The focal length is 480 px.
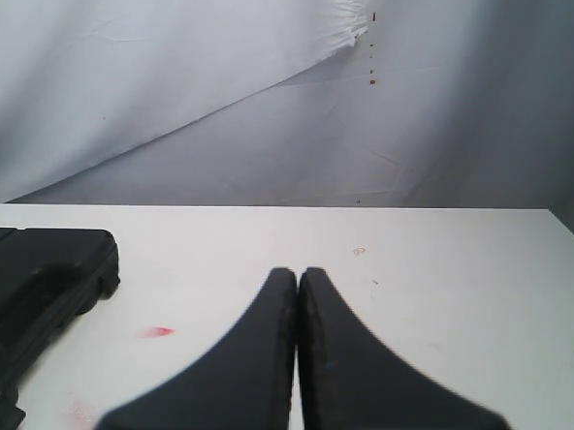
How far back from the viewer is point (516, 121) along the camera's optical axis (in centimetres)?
93.7

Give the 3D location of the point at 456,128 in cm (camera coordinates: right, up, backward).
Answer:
(33.9, 17.4, -95.2)

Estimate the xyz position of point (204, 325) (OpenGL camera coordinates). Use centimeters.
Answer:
(-8.1, -10.8, -47.3)

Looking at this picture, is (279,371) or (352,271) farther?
(352,271)

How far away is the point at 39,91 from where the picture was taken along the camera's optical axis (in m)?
0.935

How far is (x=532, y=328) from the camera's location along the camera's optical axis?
462 millimetres

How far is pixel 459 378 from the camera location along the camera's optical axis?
40.7 cm

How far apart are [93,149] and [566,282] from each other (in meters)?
0.877

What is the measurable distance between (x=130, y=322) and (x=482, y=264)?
0.397 meters

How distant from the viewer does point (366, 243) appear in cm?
61.8

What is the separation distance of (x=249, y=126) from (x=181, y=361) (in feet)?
2.049

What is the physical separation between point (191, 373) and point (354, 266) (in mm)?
507

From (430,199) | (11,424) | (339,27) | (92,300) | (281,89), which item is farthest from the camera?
(430,199)

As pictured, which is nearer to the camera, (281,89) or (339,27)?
(339,27)

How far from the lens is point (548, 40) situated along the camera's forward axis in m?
0.860

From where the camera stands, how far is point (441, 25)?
2.833ft

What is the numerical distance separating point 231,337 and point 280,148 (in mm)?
925

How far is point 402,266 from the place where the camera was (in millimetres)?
566

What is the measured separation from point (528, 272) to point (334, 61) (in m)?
0.536

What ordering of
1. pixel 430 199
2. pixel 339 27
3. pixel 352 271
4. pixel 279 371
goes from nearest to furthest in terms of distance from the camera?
1. pixel 279 371
2. pixel 352 271
3. pixel 339 27
4. pixel 430 199

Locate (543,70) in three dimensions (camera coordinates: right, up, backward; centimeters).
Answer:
(47.8, 27.1, -88.5)

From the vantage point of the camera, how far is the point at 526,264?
1.857ft

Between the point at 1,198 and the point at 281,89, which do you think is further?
the point at 1,198
